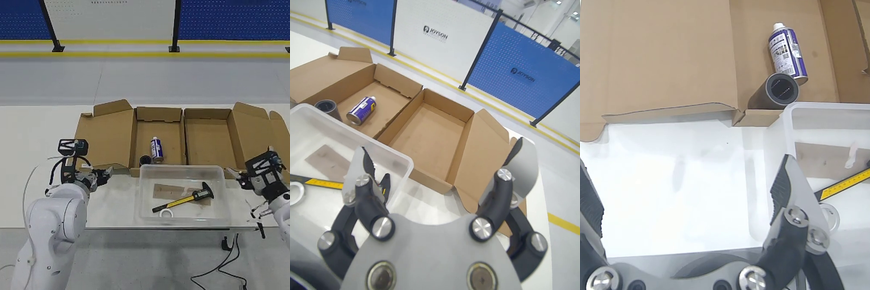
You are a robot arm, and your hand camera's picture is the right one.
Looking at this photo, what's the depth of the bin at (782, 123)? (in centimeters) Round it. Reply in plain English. In camera coordinates, the bin at (782, 123) has a depth of 28 cm.
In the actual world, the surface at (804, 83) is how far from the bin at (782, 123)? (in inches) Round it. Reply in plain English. The distance separating the surface at (804, 83) and the bin at (782, 123) is roughly 7 in.
